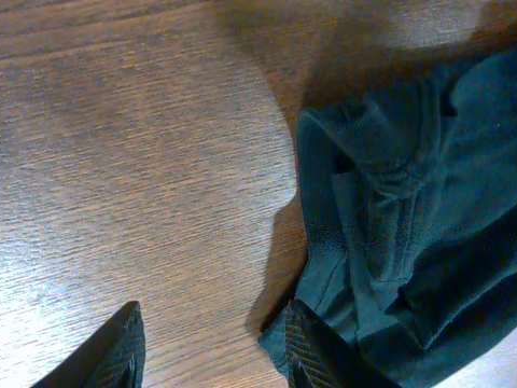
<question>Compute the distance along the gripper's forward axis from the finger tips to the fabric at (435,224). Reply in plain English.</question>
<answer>0.059 metres ahead.</answer>
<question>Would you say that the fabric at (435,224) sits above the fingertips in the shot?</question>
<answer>Yes.</answer>
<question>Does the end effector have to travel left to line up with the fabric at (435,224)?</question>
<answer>no</answer>
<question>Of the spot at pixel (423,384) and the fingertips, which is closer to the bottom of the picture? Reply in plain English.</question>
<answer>The spot at pixel (423,384) is closer to the bottom edge than the fingertips.</answer>
